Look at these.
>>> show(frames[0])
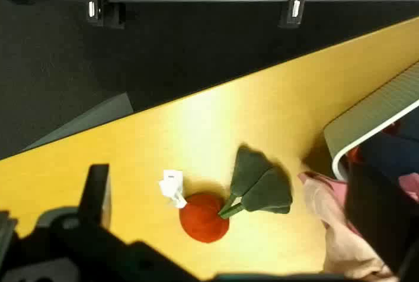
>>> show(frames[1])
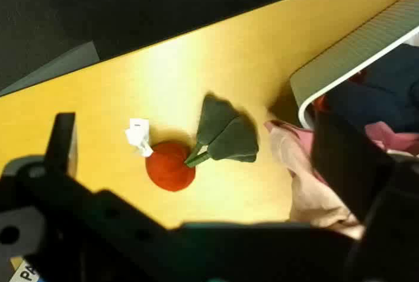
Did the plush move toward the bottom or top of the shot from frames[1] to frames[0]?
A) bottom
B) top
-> A
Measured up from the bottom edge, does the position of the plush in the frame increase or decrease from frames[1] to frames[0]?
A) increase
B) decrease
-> B
